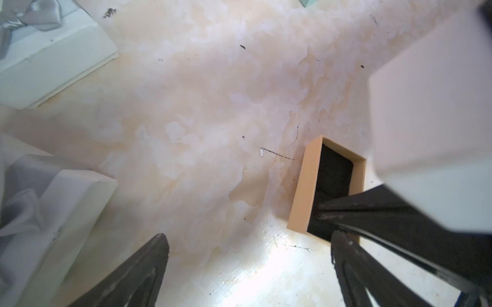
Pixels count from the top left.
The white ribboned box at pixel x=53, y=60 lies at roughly 0.112 m from the camera.
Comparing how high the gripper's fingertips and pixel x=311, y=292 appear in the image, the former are higher.
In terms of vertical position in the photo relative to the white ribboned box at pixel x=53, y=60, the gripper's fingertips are further down.
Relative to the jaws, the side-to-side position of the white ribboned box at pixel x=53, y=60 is 0.127 m to the left.
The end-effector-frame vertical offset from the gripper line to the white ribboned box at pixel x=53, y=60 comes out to 0.084 m up.
